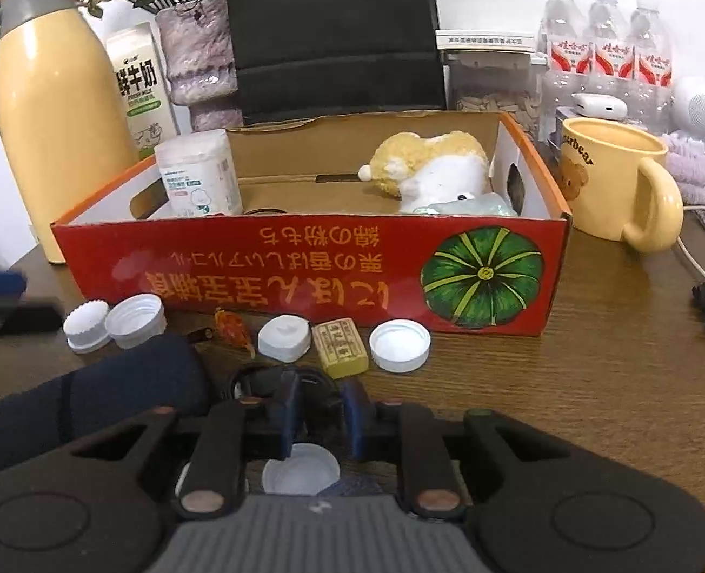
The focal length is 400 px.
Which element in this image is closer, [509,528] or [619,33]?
[509,528]

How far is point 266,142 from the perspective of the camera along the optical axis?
0.401 m

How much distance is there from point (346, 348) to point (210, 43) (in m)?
0.451

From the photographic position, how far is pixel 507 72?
36.3 centimetres

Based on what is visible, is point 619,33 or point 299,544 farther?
point 619,33

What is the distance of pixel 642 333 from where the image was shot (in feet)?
0.618

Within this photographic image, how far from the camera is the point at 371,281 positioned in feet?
0.654

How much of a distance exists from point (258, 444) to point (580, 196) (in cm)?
29.1

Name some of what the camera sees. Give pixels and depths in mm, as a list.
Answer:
- yellow thermos [53,113]: 259 mm
- white cap [300,475]: 137 mm
- navy pouch [108,394]: 156 mm
- yellow-white plush toy [432,167]: 285 mm
- yellow mug [617,183]: 241 mm
- red cardboard box [303,270]: 204 mm

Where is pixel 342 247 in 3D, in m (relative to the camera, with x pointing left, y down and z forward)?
(0.005, -0.018, 0.190)

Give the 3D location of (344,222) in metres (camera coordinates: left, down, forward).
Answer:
(0.003, -0.029, 0.181)

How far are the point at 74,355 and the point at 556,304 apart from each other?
12.20 inches

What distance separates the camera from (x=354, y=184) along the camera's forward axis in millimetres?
389

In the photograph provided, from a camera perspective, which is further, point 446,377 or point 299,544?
point 446,377

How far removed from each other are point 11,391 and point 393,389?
0.251 m

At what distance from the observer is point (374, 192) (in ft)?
1.206

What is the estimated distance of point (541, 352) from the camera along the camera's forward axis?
191mm

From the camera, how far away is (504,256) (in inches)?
6.83
